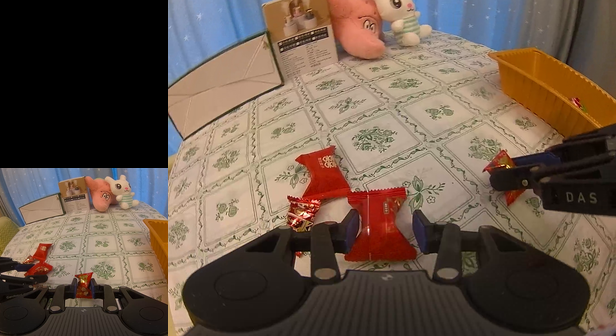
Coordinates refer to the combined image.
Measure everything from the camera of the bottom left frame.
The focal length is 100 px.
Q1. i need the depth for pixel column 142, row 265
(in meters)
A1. 0.189 meters

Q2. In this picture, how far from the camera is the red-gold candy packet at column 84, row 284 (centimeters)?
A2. 13.2 centimeters

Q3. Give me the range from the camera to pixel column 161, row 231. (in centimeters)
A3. 20.7 centimeters

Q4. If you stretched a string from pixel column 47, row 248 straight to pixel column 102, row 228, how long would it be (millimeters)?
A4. 190 millimeters

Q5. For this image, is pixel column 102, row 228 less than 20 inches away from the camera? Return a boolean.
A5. true

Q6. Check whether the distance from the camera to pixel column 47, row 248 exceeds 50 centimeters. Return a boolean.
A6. false

